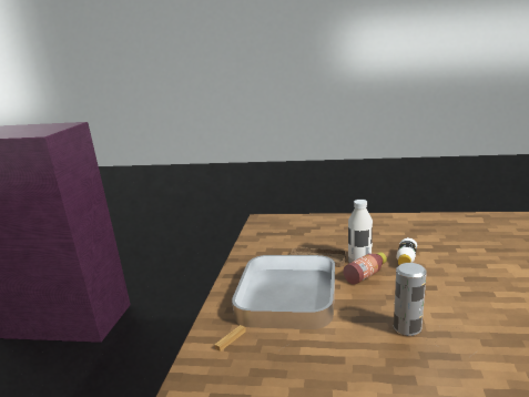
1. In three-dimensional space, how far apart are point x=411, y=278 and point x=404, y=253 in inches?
11.7 in
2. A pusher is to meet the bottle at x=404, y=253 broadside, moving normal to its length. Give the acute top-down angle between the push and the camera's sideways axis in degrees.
23°
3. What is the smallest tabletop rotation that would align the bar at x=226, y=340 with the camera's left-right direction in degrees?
51°
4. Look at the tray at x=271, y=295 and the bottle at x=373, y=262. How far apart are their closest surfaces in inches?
0.7 in
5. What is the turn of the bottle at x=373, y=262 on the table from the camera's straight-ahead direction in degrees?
52°
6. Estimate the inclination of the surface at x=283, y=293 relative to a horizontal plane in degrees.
0°
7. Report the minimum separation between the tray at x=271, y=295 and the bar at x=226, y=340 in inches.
0.4 in
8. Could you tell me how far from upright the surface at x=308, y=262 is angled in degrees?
2°
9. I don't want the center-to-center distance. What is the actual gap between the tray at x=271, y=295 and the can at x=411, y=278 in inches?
4.7 in
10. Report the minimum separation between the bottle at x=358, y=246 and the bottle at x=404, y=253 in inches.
2.4 in
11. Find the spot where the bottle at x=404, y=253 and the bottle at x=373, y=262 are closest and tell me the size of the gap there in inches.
1.0 in
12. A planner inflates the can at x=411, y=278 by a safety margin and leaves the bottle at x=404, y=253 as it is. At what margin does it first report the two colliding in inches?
8.4 in
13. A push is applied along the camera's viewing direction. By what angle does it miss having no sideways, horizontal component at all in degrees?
71°
